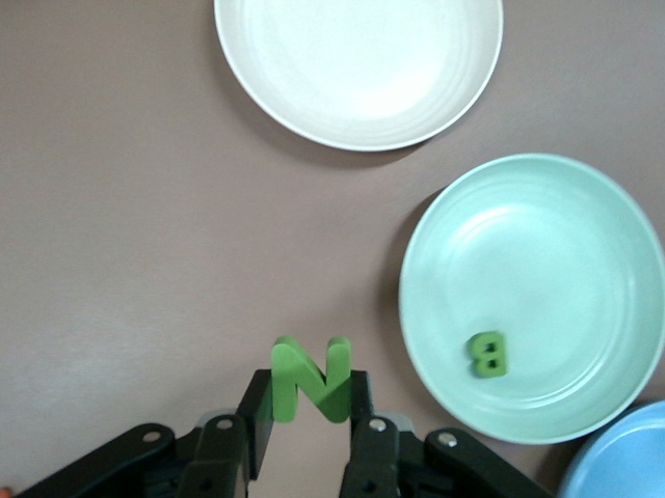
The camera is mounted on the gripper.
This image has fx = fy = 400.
Prompt: depth from camera for pixel (223, 215)
Response: 28.0 centimetres

Prompt: Give me the depth of pixel (86, 382).
Response: 26.4 centimetres

Prompt: So how far away from us is pixel (301, 335) in this picture?
Response: 28.1 centimetres

